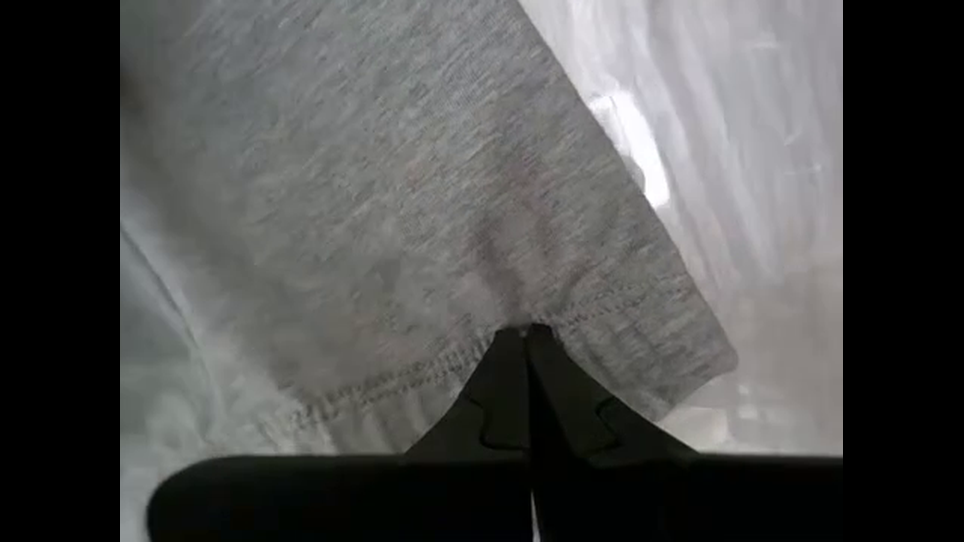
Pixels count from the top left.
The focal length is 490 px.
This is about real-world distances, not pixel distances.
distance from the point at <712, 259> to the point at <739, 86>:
25 millimeters.
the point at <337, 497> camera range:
34 millimeters.
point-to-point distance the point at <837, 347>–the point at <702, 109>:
42 millimeters.
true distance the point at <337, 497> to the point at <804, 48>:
78 millimeters.
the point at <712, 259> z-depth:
76 millimeters.
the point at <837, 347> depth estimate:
74 millimeters.
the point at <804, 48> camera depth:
67 millimeters.
